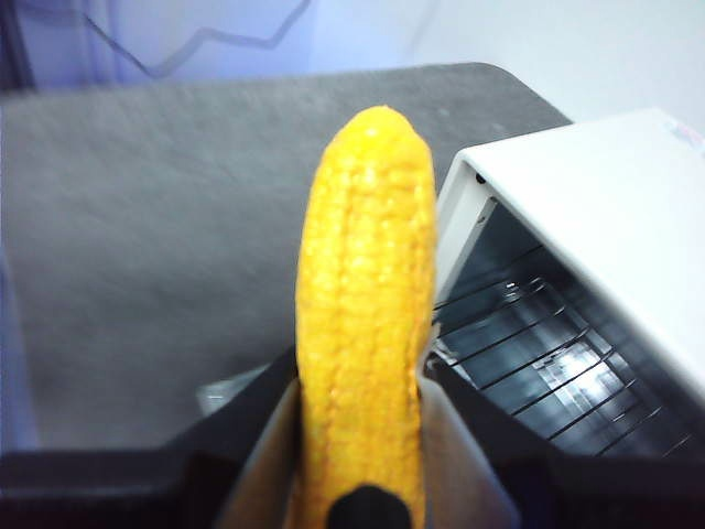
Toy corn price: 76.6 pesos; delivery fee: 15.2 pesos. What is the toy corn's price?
76.6 pesos

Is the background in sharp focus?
No, the background is blurry.

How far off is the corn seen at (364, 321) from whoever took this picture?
About 10.5 cm from the camera.

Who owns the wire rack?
Can't tell from the photo.

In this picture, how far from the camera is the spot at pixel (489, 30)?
Roughly 77.5 cm.

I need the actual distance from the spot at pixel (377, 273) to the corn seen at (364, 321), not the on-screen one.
Around 1.0 cm.

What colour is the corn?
The corn is yellow-orange.

